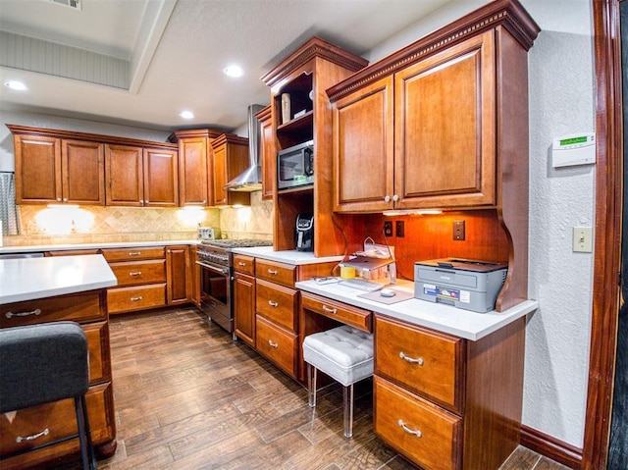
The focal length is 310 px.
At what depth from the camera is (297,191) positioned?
8.51 ft

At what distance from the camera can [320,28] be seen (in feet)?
7.13

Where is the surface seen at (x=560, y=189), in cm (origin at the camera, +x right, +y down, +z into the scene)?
(122, -22, 152)

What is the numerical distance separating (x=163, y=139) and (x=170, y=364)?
3495 mm

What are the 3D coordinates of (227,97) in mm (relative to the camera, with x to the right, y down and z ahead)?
(-966, -1528, 3428)

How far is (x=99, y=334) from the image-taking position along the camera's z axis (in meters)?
1.53

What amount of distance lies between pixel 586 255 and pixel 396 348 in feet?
3.27

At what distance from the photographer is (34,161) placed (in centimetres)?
365

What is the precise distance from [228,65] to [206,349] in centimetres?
259

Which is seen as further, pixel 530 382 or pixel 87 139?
pixel 87 139

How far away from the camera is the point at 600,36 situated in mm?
1375

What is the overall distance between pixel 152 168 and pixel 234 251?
2.31 metres

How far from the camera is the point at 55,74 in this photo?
277 centimetres

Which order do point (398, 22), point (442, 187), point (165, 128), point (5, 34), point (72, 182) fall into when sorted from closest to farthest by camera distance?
1. point (442, 187)
2. point (398, 22)
3. point (5, 34)
4. point (72, 182)
5. point (165, 128)

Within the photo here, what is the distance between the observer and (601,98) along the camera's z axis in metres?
1.38

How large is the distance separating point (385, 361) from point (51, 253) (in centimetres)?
389

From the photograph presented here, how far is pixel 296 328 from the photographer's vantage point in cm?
216

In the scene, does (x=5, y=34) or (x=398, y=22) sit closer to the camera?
(x=398, y=22)

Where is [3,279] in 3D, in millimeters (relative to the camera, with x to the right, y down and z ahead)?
(-1535, 218, 1523)

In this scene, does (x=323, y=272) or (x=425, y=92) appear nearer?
(x=425, y=92)

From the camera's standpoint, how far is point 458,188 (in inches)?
59.4

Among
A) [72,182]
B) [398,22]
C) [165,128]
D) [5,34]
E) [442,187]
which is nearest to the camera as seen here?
[442,187]

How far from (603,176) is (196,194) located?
436cm
